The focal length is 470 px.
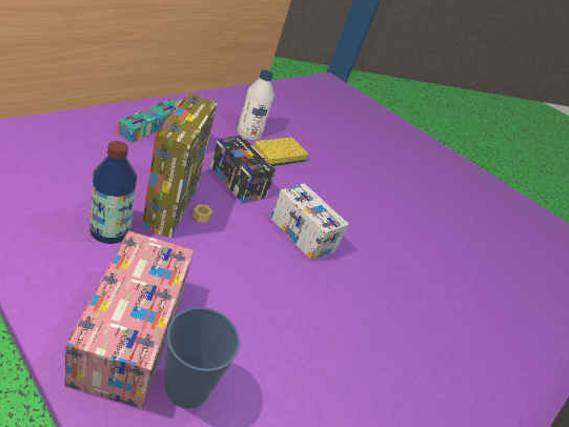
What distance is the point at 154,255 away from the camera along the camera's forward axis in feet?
2.159

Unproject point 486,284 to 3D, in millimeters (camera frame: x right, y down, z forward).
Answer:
(405, 143, 1002)

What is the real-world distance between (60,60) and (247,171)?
71.7cm

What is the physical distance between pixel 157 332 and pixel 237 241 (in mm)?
326

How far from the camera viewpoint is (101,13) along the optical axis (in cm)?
123.1

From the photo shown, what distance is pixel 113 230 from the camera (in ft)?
2.462

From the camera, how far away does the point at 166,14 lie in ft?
4.530

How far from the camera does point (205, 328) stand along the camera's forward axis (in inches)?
23.94

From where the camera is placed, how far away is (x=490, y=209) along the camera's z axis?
1247mm

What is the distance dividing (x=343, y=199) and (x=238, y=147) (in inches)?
10.85

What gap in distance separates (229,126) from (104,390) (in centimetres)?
76.5

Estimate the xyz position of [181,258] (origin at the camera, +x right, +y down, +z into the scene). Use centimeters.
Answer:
(-15.1, 6.5, 67.0)

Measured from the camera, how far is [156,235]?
2.680ft

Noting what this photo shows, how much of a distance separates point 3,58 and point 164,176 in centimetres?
72.8

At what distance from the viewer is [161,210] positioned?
0.787 m

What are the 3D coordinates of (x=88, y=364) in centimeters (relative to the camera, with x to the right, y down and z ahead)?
(-23.1, 17.8, 53.4)

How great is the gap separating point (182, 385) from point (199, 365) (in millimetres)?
85

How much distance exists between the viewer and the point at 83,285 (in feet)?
2.262
